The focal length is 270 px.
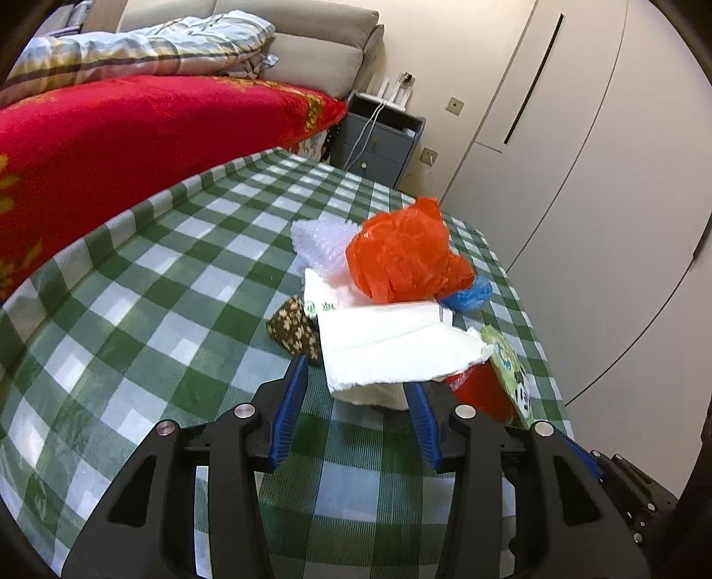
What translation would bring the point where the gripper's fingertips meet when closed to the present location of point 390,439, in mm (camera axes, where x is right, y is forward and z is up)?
(20, 14, -53)

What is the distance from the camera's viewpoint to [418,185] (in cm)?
146.7

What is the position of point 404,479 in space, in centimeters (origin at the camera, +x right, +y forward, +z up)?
(2.7, 12.6, -10.6)

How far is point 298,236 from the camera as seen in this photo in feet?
0.681

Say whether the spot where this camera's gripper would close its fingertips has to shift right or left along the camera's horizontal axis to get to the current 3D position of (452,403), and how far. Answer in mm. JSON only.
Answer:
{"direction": "right", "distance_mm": 33}

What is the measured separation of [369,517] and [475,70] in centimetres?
171.1

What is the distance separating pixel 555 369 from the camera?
43.3cm

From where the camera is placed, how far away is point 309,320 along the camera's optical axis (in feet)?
0.533

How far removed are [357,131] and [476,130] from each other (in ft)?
2.396

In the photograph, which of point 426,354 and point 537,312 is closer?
point 426,354

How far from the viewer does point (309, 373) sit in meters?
0.163

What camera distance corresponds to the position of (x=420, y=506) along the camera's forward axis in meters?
0.114

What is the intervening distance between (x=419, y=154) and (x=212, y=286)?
1.466 meters

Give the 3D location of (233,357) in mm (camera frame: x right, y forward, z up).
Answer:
(-73, 149, -40)

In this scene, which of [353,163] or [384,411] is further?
[353,163]

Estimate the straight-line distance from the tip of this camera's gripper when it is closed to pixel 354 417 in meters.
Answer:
0.044

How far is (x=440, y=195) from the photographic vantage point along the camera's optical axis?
58.54 inches

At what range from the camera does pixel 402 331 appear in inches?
4.76

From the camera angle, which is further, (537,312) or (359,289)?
(537,312)

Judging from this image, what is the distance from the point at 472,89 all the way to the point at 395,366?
161.3 centimetres

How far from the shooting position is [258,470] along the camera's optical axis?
0.063 metres

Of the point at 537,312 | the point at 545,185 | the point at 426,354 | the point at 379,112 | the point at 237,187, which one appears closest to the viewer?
the point at 426,354

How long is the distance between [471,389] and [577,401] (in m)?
0.400

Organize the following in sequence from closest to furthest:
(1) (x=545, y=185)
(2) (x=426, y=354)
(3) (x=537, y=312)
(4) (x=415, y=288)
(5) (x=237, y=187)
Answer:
(2) (x=426, y=354) < (4) (x=415, y=288) < (5) (x=237, y=187) < (3) (x=537, y=312) < (1) (x=545, y=185)

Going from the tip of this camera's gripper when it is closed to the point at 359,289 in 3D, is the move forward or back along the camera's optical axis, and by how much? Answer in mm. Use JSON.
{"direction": "forward", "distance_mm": 46}

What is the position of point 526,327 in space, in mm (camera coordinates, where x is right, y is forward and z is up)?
(223, 309, -48)

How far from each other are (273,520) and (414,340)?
0.108m
